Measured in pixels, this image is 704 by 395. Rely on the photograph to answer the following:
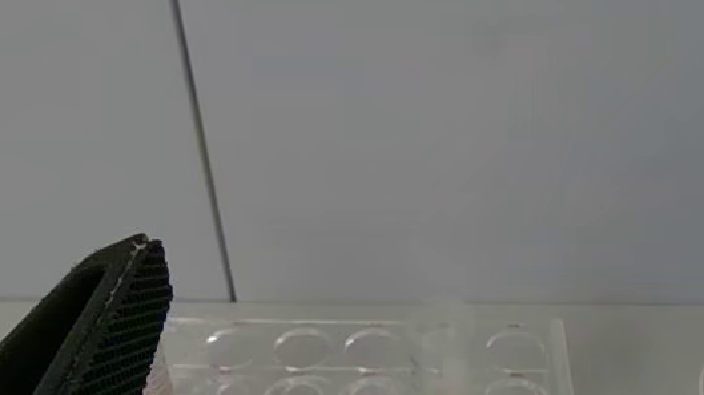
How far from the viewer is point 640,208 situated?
0.519 m

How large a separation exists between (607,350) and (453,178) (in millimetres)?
144

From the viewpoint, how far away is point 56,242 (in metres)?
0.577

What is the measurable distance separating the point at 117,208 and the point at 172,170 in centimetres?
4.8

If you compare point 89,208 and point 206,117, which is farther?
point 89,208

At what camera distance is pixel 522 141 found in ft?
1.648

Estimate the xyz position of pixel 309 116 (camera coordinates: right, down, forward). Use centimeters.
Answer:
(-2.3, -4.5, 50.7)

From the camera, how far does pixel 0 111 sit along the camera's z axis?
0.525 meters

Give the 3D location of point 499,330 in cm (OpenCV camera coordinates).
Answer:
(7.8, 7.0, 44.4)

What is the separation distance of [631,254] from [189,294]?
0.962ft

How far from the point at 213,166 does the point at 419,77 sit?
137 mm

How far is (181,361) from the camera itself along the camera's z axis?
459mm

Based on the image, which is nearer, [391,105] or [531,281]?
[391,105]

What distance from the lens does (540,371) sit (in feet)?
1.389

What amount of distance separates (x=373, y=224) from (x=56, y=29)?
0.208 meters

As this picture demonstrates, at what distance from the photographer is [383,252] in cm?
55.6

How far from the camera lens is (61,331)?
0.347 ft

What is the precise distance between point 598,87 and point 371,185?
144 millimetres

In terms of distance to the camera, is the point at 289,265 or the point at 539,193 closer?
the point at 539,193

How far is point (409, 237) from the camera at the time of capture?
0.547 metres

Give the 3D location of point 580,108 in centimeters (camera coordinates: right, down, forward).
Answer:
(13.0, -5.0, 48.7)
